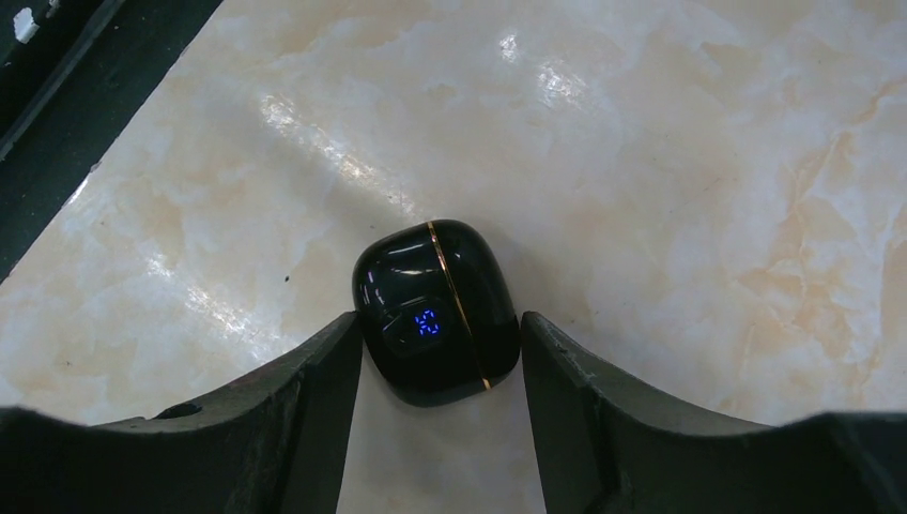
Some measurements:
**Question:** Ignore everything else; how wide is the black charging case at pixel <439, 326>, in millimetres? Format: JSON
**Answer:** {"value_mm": 43}

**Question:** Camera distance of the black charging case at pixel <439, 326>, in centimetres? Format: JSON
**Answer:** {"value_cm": 12.9}

